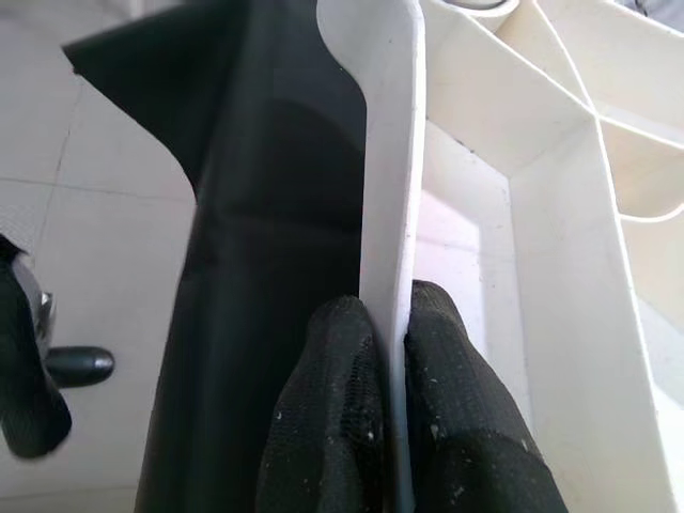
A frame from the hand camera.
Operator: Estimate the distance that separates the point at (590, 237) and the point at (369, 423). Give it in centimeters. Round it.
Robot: Straight line: 13 cm.
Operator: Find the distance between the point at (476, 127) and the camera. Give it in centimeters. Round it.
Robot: That's 18 cm.
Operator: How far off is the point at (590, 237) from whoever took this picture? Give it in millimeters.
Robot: 157 mm or so.
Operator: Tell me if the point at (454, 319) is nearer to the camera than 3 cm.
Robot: No
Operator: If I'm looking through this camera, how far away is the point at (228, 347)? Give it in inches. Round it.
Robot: Close to 5 in.
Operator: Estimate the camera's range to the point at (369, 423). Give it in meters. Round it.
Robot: It's 0.06 m away.
